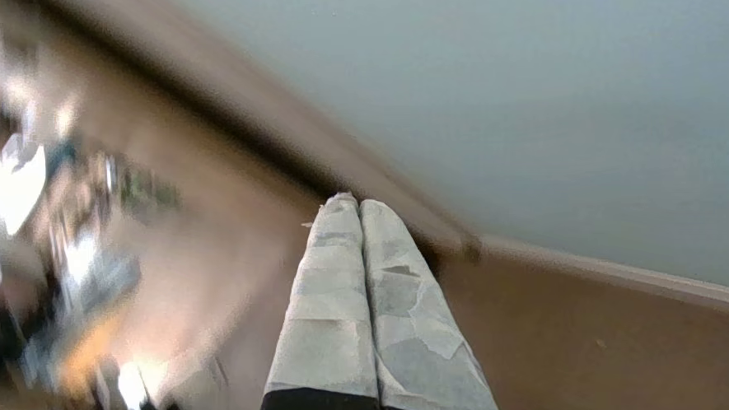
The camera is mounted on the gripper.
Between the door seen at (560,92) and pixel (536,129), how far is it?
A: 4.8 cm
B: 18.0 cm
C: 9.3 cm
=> C: 9.3 cm
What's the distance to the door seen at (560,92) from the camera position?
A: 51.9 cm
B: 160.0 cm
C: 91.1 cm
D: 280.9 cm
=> A: 51.9 cm
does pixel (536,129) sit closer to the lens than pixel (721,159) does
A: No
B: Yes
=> A: No
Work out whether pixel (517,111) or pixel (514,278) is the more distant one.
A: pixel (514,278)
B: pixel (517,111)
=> A: pixel (514,278)
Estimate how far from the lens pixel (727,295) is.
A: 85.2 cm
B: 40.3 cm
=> A: 85.2 cm
